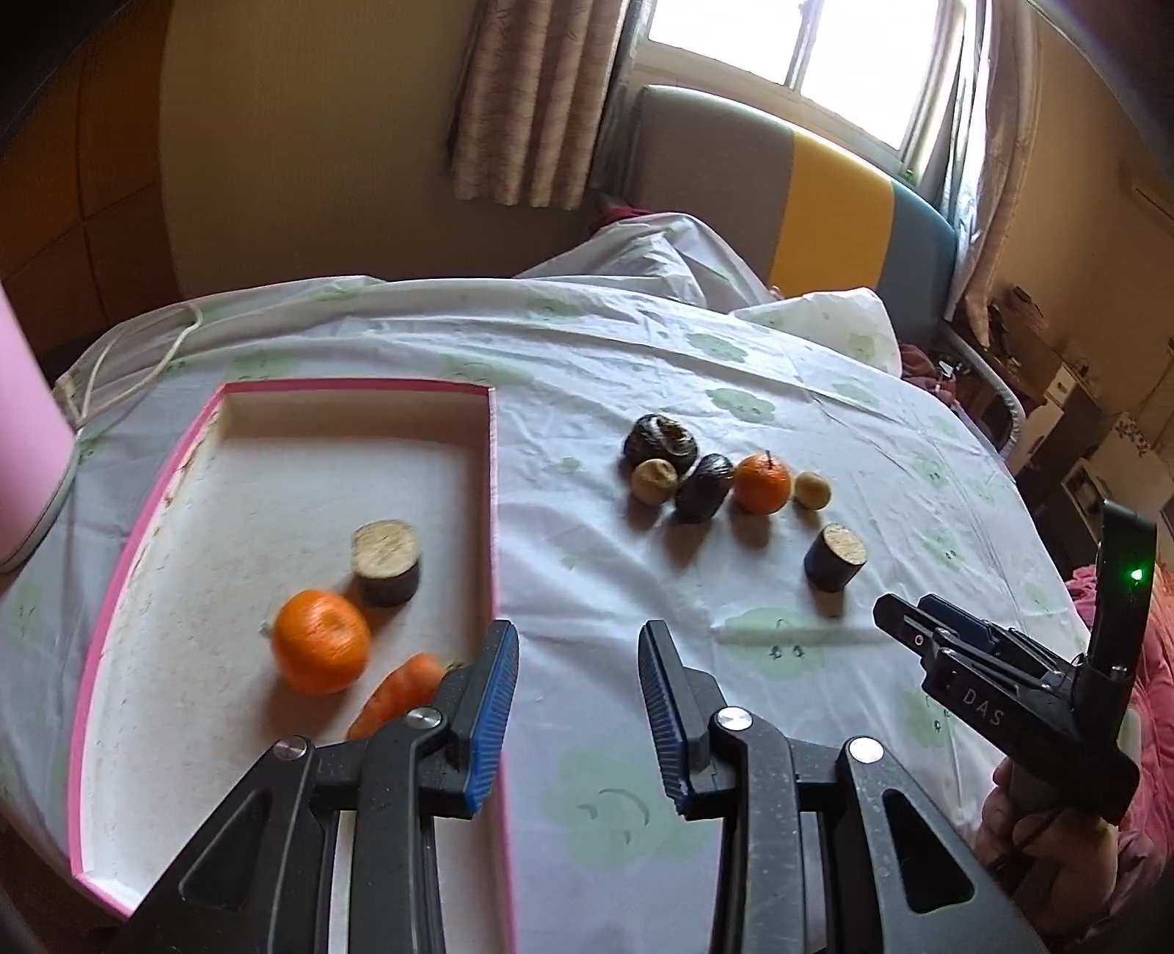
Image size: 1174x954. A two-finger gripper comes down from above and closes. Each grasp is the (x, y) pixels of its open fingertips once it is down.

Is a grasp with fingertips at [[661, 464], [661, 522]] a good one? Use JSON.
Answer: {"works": false, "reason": "blocked"}

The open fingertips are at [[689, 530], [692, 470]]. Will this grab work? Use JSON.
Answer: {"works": true}

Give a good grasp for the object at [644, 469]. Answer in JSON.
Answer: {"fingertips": [[675, 467], [693, 534]]}

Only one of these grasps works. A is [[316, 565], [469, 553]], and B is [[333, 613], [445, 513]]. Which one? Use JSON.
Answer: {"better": "A", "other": "blocked"}

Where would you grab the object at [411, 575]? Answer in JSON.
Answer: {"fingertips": [[338, 584], [442, 555]]}

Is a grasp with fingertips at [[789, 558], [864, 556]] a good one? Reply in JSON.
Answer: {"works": true}

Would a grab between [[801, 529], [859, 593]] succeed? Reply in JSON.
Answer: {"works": true}

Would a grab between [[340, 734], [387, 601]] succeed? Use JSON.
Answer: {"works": false, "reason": "slips"}

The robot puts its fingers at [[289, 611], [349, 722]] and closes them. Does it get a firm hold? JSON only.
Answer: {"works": true}

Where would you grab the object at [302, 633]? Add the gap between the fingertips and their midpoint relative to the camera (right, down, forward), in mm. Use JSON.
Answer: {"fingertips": [[310, 724], [354, 593]], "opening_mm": 61, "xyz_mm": [-99, 58, 157]}

